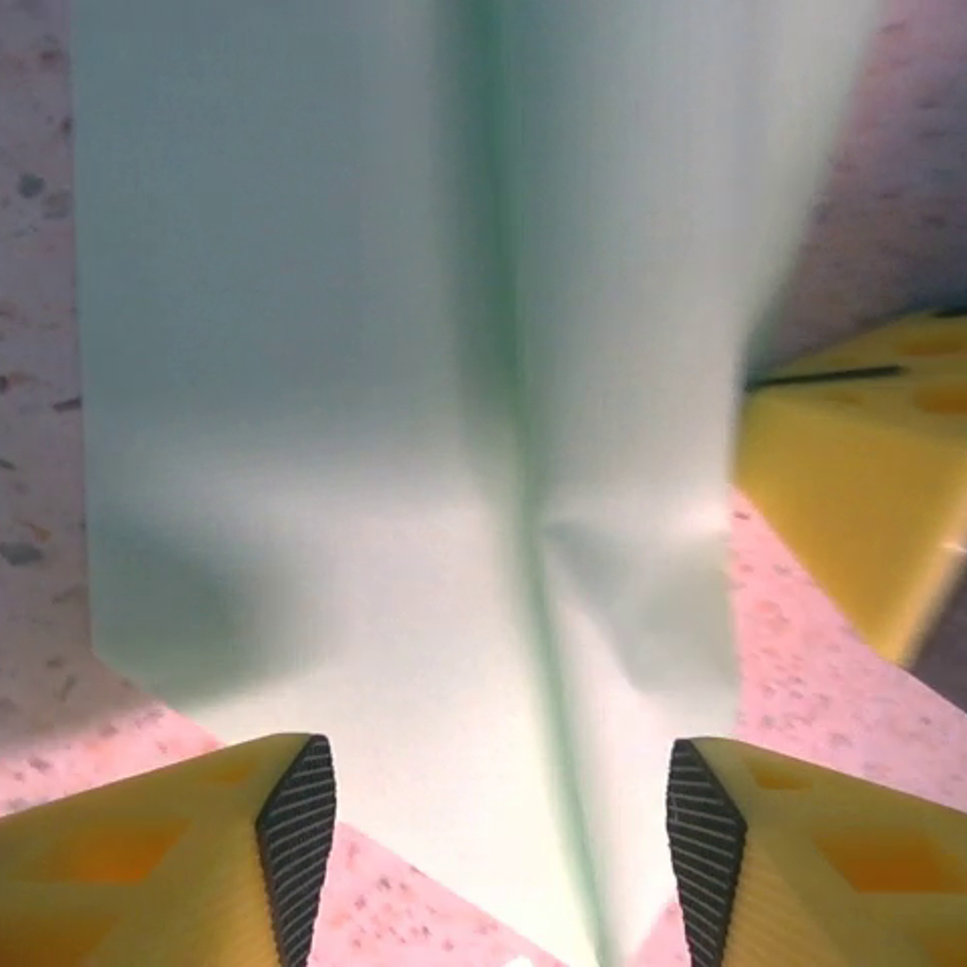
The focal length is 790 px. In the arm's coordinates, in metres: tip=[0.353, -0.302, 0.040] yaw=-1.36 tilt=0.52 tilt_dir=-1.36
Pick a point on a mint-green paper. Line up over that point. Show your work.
Mint-green paper: at (434, 266)
Going straight down, the gripper lands at: (408, 645)
Offset right in the picture ≈ 0.006 m
Offset up in the picture ≈ 0.053 m
Picture right, in the arm's axes = (cos(yaw), sin(yaw)) = (cos(-1.36), sin(-1.36)) = (0.209, -0.978)
Picture up, in the arm's axes = (-sin(yaw), cos(yaw)) = (0.978, 0.209)
Move = offset right × picture right + offset up × picture up = 0.006 × (0.209, -0.978) + 0.053 × (0.978, 0.209) = (0.053, 0.005) m
Goal = tip + move = (0.353, -0.302) + (0.053, 0.005) = (0.406, -0.297) m
Length of the move = √(0.053² + 0.005²) = 0.053 m
Lined up before the move (within 0.02 m)? 0.053 ≥ 0.02, so no
